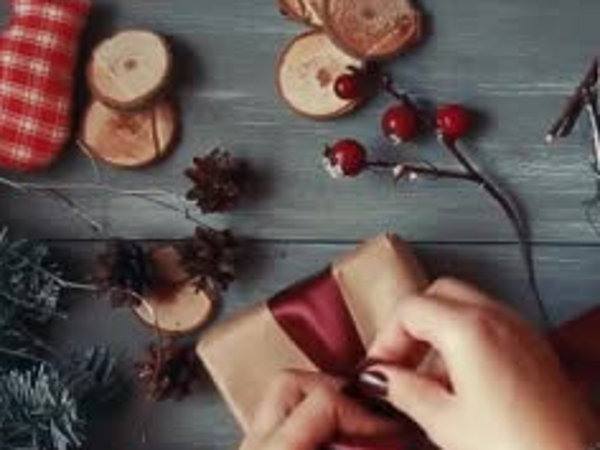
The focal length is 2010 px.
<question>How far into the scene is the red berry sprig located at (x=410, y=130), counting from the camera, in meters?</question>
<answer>Looks like 1.07 meters.</answer>
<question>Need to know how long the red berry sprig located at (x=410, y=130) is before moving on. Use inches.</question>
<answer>Estimated 7 inches.</answer>
